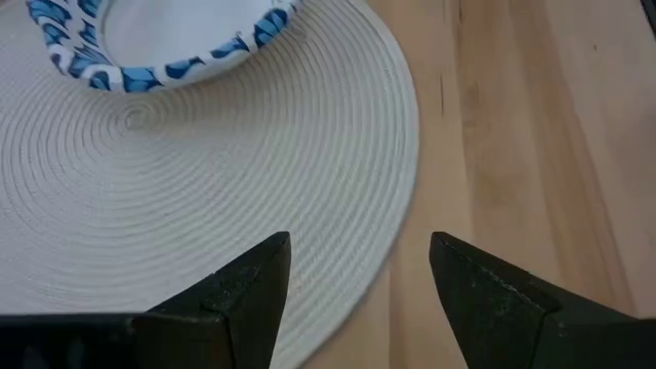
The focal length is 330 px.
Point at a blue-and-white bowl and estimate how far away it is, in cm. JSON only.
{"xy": [130, 45], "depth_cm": 25.0}
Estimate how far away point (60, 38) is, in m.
0.203
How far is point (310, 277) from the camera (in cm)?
18.0
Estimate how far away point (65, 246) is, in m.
0.192
